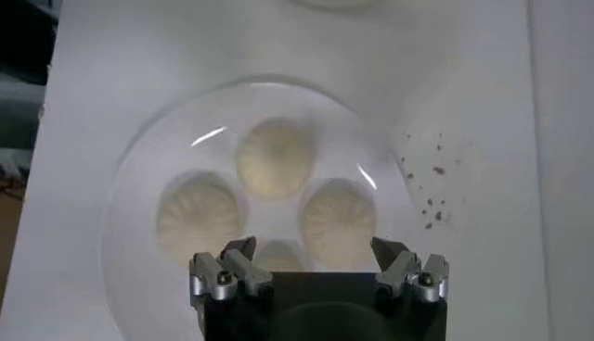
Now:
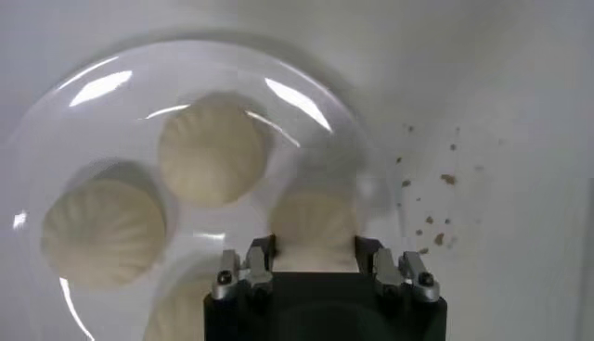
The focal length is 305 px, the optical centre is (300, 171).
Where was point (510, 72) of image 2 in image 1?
[470, 94]
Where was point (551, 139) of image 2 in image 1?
[504, 138]
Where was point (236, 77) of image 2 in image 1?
[287, 105]
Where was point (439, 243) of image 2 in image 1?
[438, 219]
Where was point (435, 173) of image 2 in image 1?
[429, 167]
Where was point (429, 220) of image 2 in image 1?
[429, 202]
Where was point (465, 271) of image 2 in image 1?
[460, 239]
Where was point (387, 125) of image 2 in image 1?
[392, 135]
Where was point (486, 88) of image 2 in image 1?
[456, 105]
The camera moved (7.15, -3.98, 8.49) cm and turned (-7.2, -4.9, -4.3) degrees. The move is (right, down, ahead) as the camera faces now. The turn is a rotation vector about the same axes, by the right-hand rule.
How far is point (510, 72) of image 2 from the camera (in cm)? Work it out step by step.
Match in image 1: (470, 94)
Lens distortion: small
Without the rotation = (470, 94) rotated by (7.2, 4.9, 4.3) degrees = (521, 62)
Parallax in x = 521 − 510 = 11 px
Pixels from centre = 521 − 300 = 221 px
Depth = (focal length × move right − pixels from centre × move ahead) / parallax = (305 × 7.15 − 221 × 8.49) / 11 = (2180.75 − 1876.29) / 11 = 304.46 / 11 = 27.7 cm
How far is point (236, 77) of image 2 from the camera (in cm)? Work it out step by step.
Match in image 1: (287, 105)
Lens distortion: small
Without the rotation = (287, 105) rotated by (7.2, 4.9, 4.3) degrees = (320, 64)
Parallax in x = 320 − 236 = 84 px
Pixels from centre = 320 − 300 = 20 px
Depth = (focal length × move right − pixels from centre × move ahead) / parallax = (305 × 7.15 − 20 × 8.49) / 84 = (2180.75 − 169.8) / 84 = 2010.95 / 84 = 23.9 cm
